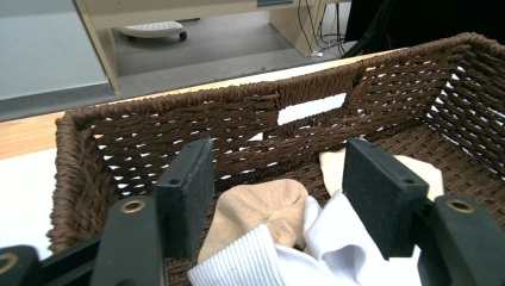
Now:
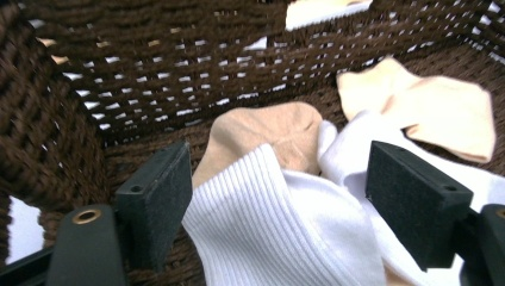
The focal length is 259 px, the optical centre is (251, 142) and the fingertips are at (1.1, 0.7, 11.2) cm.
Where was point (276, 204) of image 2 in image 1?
[271, 276]
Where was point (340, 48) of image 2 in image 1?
[321, 135]
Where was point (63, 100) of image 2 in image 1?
[107, 187]
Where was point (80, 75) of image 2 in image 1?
[119, 166]
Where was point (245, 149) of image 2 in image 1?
[246, 224]
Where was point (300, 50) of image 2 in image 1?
[289, 140]
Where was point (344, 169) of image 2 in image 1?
[322, 248]
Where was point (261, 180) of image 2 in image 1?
[259, 254]
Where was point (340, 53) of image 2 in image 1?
[321, 138]
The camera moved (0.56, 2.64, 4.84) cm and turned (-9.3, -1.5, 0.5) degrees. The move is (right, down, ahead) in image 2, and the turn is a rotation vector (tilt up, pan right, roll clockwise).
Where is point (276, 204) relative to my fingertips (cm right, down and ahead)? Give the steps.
Match in image 1: (271, 276)
Lens distortion: small
With the camera's turn undone = (271, 276) rotated by (9.3, 1.5, -0.5) degrees = (277, 226)
Parallax in y = 226 − 204 = 22 px
Pixels from centre = 226 − 142 = 84 px
Depth = (focal length × move down − pixels from centre × move ahead) ÷ parallax = (259 × 2.64 − 84 × 4.84) ÷ 22 = (683.76 − 406.56) ÷ 22 = 277.2 ÷ 22 = 12.6 cm
Right of the camera = (x − centre x) × depth ÷ focal length = (276 − 251) × 12.6 ÷ 259 = 1.2 cm
Down from the camera = (y − centre y) × depth ÷ focal length = (204 − 142) × 12.6 ÷ 259 = 3.0 cm
Offset = (right, down, depth) − fingertips = (1.2, 3.0, 12.6) − (1.1, 0.7, 11.2) = (0.1, 2.3, 1.4) cm
Between the fingers? no
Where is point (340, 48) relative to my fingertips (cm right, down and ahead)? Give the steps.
Match in image 1: (321, 135)
Lens distortion: small
With the camera's turn undone = (321, 135) rotated by (9.3, 1.5, -0.5) degrees = (329, 91)
Parallax in y = 91 − 48 = 43 px
Pixels from centre = 91 − 142 = -51 px
Depth = (focal length × move down − pixels from centre × move ahead) ÷ parallax = (259 × 2.64 − (-51) × 4.84) ÷ 43 = (683.76 − (-246.84)) ÷ 43 = 930.6 ÷ 43 = 21.6 cm
Right of the camera = (x − centre x) × depth ÷ focal length = (340 − 251) × 21.6 ÷ 259 = 7.4 cm
Down from the camera = (y − centre y) × depth ÷ focal length = (48 − 142) × 21.6 ÷ 259 = -7.8 cm
Offset = (right, down, depth) − fingertips = (7.4, -7.8, 21.6) − (1.1, 0.7, 11.2) = (6.3, -8.5, 10.4) cm
Between the fingers? no
